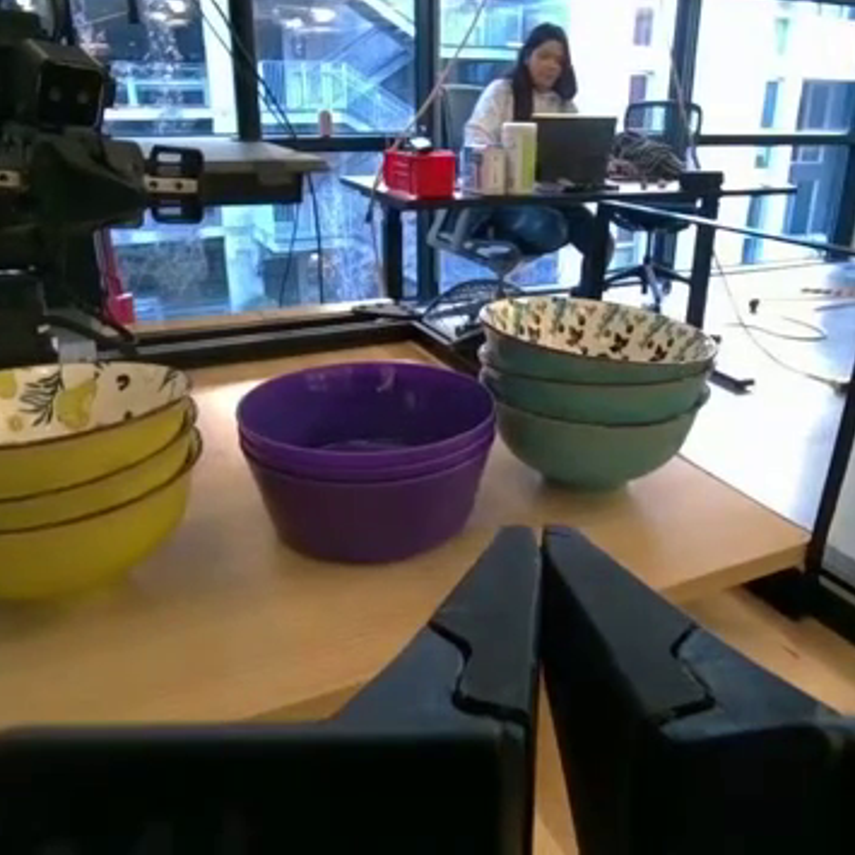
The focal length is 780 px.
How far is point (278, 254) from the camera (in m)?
3.389
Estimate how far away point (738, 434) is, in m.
2.565
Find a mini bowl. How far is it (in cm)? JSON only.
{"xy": [51, 562], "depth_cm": 27.3}
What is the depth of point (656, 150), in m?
3.232
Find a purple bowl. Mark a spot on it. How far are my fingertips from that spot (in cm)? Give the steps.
Where the fingertips would meet: pixel (545, 556), depth ≈ 10.9 cm
Purple bowl: pixel (345, 521), depth ≈ 32.1 cm
Ahead = object depth - fingertip depth = 32.1 - 10.9 = 21.2 cm
Right of the fingertips ≈ -6.2 cm
Down from the fingertips ≈ 2.2 cm
Total distance = √(ahead² + right² + down²) = √(21.2² + (-6.2)² + 2.2²) = 22.2 cm
